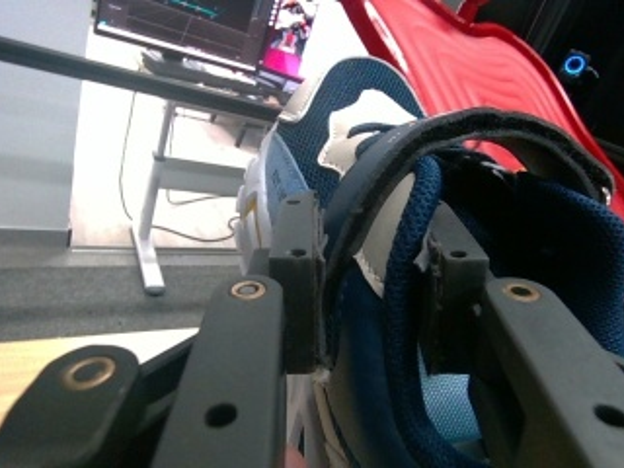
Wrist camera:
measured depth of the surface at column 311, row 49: 178.0 centimetres
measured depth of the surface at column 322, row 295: 9.2 centimetres
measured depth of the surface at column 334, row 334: 9.6 centimetres
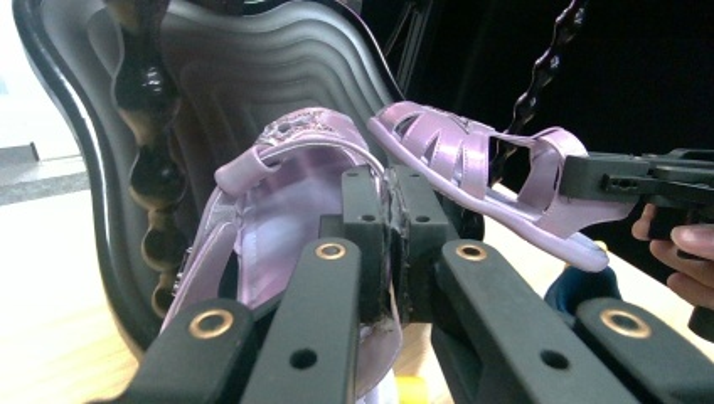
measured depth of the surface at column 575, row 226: 21.6 centimetres
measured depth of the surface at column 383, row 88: 34.8 centimetres
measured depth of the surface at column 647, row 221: 22.3 centimetres
